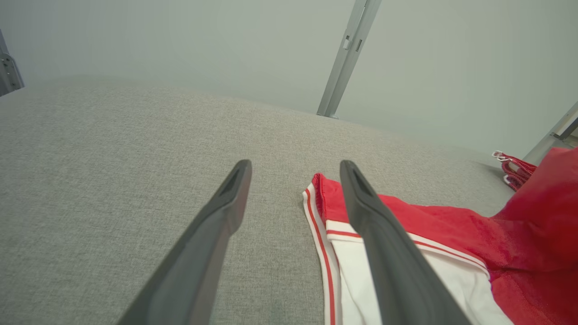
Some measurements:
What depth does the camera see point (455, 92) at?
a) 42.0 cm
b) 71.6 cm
b

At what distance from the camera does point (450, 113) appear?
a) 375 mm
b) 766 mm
b

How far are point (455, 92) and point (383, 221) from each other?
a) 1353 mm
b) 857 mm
b

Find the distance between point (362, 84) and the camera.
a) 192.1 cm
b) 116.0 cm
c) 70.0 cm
c

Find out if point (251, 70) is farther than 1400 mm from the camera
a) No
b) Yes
a

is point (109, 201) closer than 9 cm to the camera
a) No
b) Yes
a

